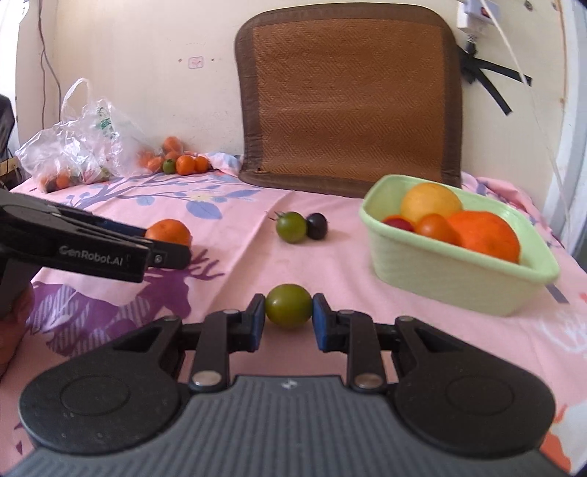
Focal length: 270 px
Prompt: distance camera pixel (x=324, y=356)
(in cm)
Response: Around 14.5 centimetres

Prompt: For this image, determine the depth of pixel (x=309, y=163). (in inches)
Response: Around 18.3 inches

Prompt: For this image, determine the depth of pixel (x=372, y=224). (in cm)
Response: Around 17.7 centimetres

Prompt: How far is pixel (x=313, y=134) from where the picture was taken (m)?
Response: Around 0.450 metres

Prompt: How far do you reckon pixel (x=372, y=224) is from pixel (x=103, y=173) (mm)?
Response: Around 479 millimetres

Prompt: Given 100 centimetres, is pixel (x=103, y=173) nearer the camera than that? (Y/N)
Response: Y

